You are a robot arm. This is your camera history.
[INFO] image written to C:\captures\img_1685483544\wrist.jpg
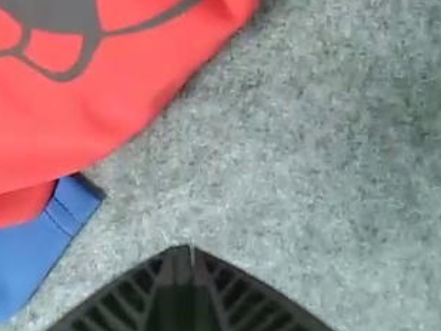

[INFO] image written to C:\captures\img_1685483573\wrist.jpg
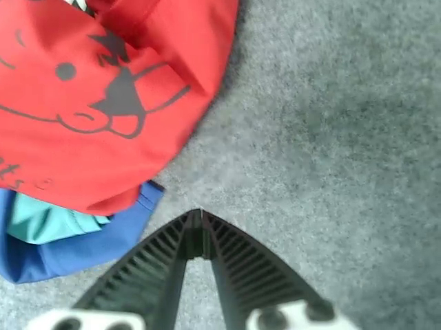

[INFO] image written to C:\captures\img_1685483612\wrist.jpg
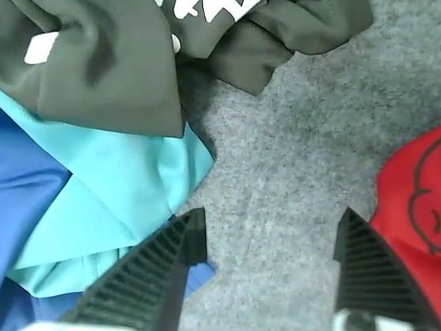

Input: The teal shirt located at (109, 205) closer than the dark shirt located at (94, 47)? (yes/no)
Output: no
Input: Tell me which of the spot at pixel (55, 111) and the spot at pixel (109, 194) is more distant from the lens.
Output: the spot at pixel (109, 194)
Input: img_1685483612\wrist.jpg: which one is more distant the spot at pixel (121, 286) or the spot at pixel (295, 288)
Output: the spot at pixel (295, 288)
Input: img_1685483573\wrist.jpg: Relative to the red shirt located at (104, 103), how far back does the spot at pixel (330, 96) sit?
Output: 43 mm
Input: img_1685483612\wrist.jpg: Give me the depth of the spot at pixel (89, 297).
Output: 88 mm
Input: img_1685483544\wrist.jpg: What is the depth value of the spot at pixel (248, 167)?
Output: 221 mm
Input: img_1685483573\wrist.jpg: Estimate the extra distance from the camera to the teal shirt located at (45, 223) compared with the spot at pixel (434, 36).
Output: 32 mm
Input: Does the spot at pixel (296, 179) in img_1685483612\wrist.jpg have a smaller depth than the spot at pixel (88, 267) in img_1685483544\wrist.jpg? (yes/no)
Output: yes
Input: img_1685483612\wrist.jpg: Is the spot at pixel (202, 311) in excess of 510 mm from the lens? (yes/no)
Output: no
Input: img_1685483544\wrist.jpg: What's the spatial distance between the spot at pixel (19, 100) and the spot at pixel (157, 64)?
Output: 42 mm
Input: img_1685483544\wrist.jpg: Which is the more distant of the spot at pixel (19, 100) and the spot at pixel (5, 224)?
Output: the spot at pixel (5, 224)
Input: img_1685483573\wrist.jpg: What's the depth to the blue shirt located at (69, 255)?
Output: 227 mm
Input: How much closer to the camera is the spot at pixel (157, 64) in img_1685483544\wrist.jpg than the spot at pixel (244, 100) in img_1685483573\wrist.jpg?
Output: 39 mm
